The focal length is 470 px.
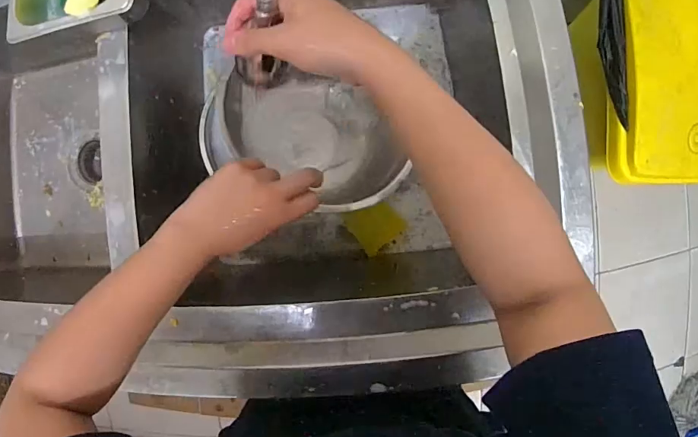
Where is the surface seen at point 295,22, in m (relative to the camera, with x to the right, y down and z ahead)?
(-0.035, -0.133, 0.300)

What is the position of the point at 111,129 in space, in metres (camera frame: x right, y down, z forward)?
(-0.263, -0.094, 0.467)

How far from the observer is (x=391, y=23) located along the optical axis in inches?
28.72

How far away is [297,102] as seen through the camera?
53.6cm

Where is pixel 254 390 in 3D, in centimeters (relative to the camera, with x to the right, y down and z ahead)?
(-9.4, 18.4, 46.6)

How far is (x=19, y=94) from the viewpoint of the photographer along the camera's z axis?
0.74 metres

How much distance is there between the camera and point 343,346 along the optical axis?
46.4 centimetres

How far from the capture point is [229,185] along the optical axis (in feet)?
1.26

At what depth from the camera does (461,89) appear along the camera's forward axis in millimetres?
712

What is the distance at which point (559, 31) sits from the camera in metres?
0.42

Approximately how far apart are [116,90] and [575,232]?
515 millimetres

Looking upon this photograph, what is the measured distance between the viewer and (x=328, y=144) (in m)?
0.53

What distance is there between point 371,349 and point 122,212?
305mm

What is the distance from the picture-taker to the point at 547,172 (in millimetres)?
443
